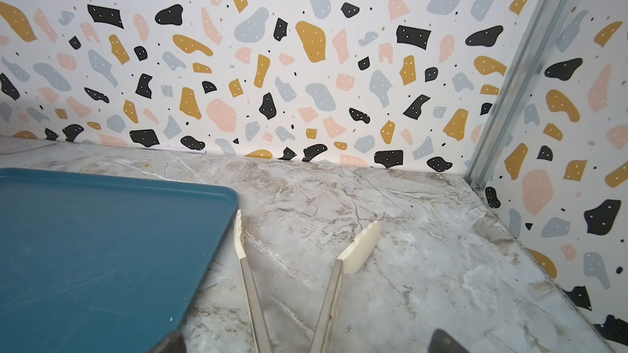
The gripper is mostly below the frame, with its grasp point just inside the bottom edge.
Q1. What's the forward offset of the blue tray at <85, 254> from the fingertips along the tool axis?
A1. 147 mm

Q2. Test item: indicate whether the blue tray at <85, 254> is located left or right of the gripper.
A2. Left

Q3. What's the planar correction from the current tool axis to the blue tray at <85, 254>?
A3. Left by 225 mm, down by 75 mm

